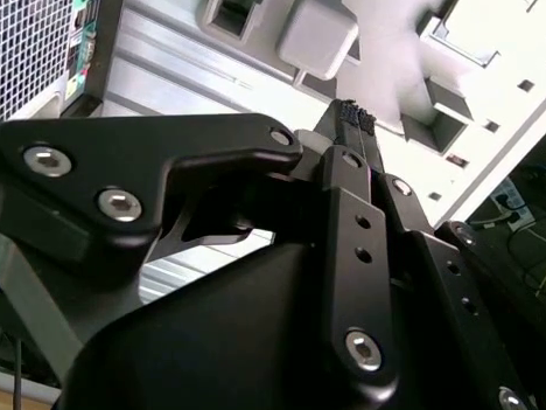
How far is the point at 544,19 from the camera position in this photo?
31.1 cm

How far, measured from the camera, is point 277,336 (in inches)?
2.93

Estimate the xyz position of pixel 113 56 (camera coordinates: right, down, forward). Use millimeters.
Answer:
(-121, -113, 366)

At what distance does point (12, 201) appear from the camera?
74 mm

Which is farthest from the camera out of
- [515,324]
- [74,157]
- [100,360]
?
[515,324]

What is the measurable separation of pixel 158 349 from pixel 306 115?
1.092ft

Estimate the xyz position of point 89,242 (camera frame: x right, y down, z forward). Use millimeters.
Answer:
(-28, 6, 72)

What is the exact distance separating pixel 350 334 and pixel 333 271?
0.014m

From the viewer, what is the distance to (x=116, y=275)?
0.077 metres

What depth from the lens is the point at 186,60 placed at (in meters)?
0.363

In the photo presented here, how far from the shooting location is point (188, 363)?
0.064 metres

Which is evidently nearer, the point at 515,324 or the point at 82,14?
the point at 515,324

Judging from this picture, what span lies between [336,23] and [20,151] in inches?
5.86

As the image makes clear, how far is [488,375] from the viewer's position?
7.5 cm

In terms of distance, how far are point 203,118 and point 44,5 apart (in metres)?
0.200

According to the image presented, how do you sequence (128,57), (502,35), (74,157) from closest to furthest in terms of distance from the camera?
(74,157), (502,35), (128,57)

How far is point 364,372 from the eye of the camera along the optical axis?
6.6 centimetres

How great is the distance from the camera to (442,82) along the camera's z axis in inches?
13.49

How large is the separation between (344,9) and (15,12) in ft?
0.516

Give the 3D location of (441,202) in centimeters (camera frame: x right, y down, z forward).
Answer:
(15.5, -0.2, 41.7)

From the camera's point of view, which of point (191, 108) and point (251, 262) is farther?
point (191, 108)

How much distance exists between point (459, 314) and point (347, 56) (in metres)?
0.249

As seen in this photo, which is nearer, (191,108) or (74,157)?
(74,157)
